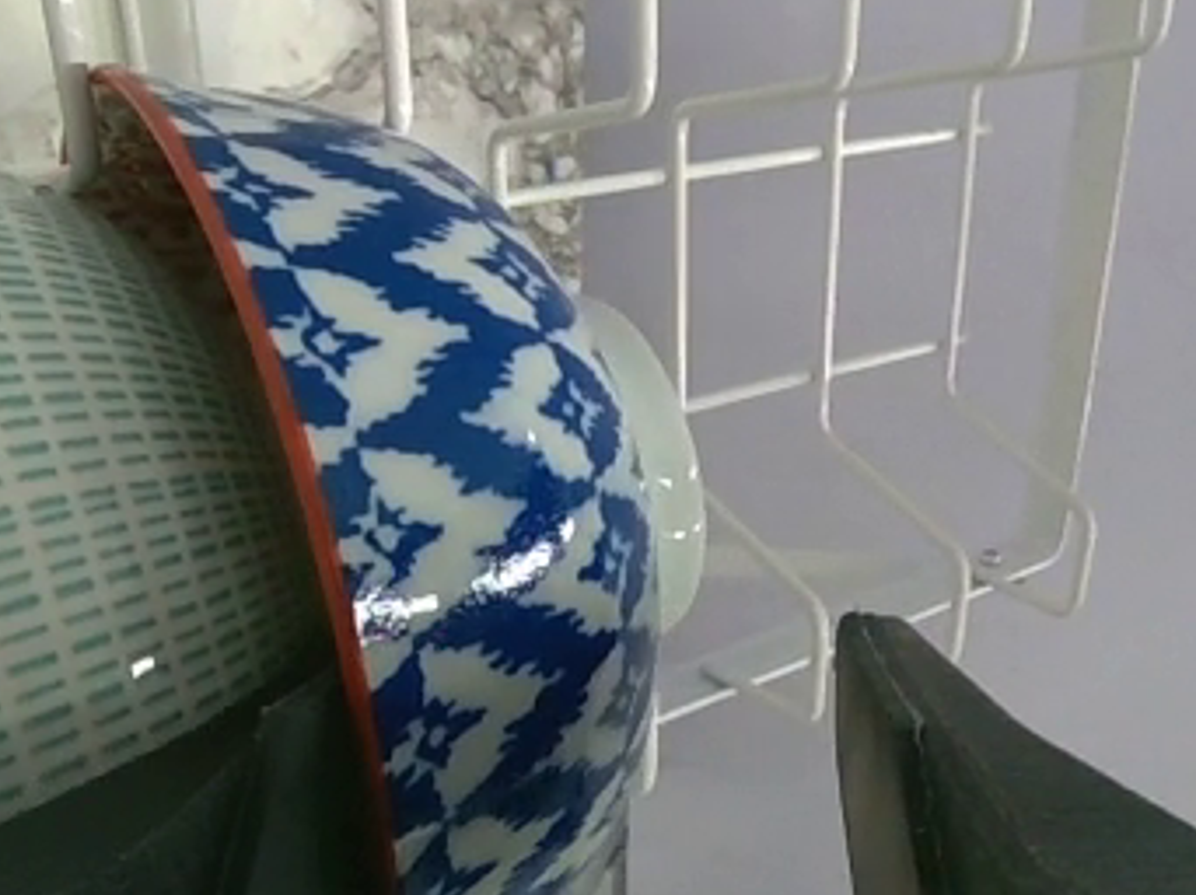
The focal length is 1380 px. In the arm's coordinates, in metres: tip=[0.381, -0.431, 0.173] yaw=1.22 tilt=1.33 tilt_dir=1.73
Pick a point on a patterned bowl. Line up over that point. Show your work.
Patterned bowl: pixel (470, 533)
Spot straight below the gripper: (618, 642)
Error right in the picture ≈ -0.023 m
Error up in the picture ≈ 0.022 m
Picture right, in the arm's axes = (cos(yaw), sin(yaw)) = (cos(1.22), sin(1.22)) = (0.344, 0.939)
Picture up, in the arm's axes = (-sin(yaw), cos(yaw)) = (-0.939, 0.344)
Move = error right * picture right + error up * picture up = -0.023 * (0.344, 0.939) + 0.022 * (-0.939, 0.344) = (-0.029, -0.014) m
Goal = tip + move = (0.381, -0.431) + (-0.029, -0.014) = (0.352, -0.445) m
Distance to move = sqrt((-0.029)^2 + (-0.014)^2) = 0.032 m
Lined up before moving (within 0.02 m)? 0.032 >= 0.02, so no
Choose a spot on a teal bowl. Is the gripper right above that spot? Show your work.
Teal bowl: pixel (1, 491)
Spot straight below the gripper: (618, 642)
Error right in the picture ≈ -0.042 m
Error up in the picture ≈ 0.030 m
Picture right, in the arm's axes = (cos(yaw), sin(yaw)) = (cos(1.22), sin(1.22)) = (0.344, 0.939)
Picture up, in the arm's axes = (-sin(yaw), cos(yaw)) = (-0.939, 0.344)
Move = error right * picture right + error up * picture up = -0.042 * (0.344, 0.939) + 0.030 * (-0.939, 0.344) = (-0.043, -0.029) m
Goal = tip + move = (0.381, -0.431) + (-0.043, -0.029) = (0.338, -0.460) m
Distance to move = sqrt((-0.043)^2 + (-0.029)^2) = 0.052 m
Lined up (within 0.02 m)? 0.052 >= 0.02, so no
